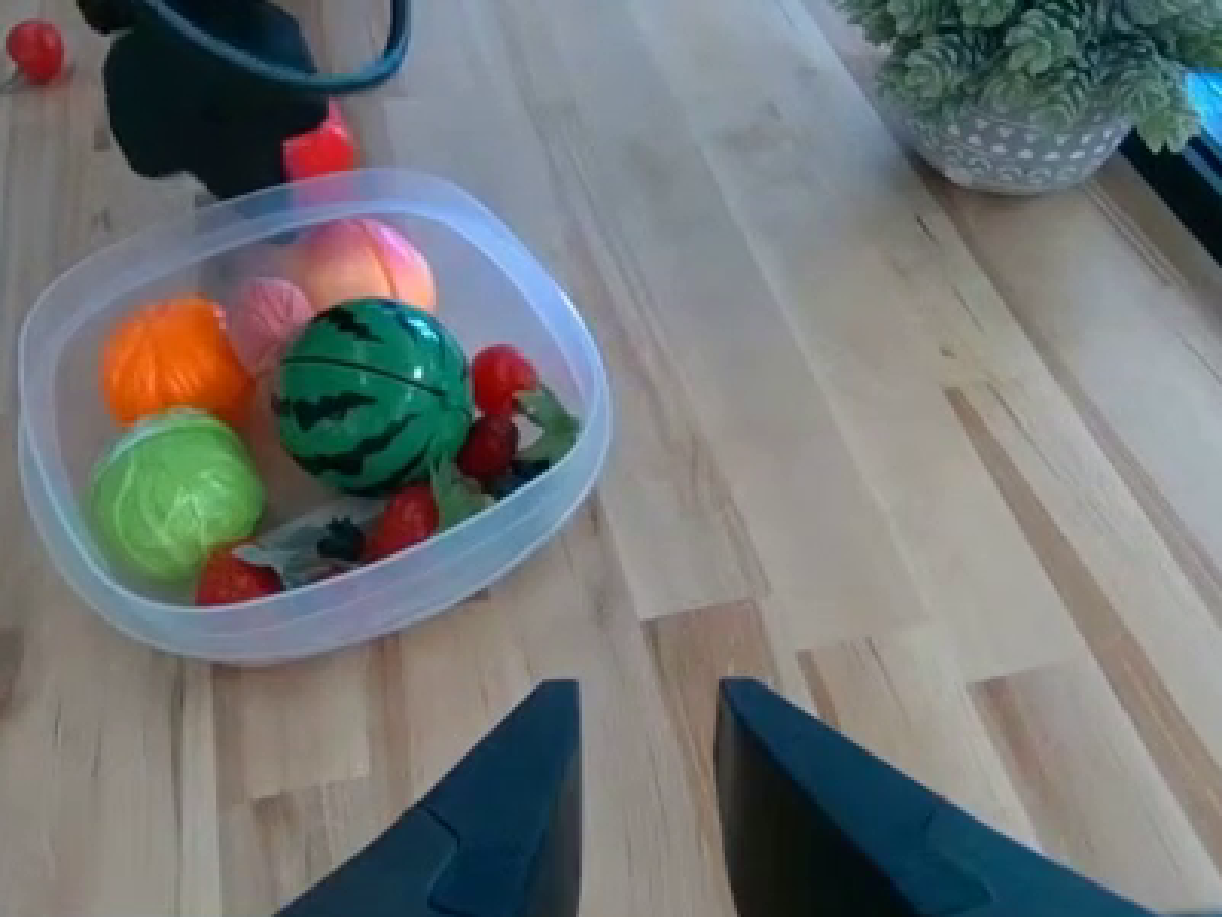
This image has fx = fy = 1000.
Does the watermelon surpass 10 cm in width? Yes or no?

No.

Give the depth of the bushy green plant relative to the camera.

~35 cm.

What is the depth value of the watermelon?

~28 cm.

